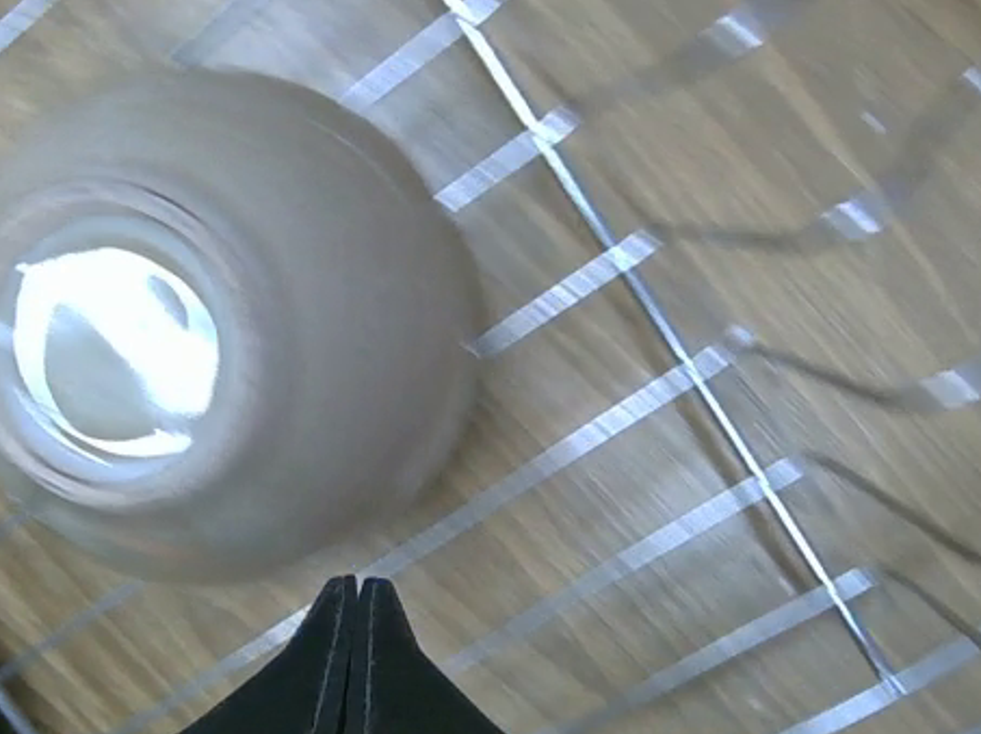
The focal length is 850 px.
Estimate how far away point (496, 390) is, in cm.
22.0
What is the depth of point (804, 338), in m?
0.209
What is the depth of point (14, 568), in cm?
24.6
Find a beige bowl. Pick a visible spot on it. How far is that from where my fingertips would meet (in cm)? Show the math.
Where the fingertips would meet: pixel (360, 598), depth ≈ 14.9 cm
Beige bowl: pixel (213, 323), depth ≈ 13.4 cm
Ahead = object depth - fingertip depth = 13.4 - 14.9 = -1.5 cm
Right of the fingertips ≈ -2.3 cm
Down from the fingertips ≈ -4.5 cm
Straight-line distance = √(ahead² + right² + down²) = √((-1.5)² + (-2.3)² + (-4.5)²) = 5.3 cm
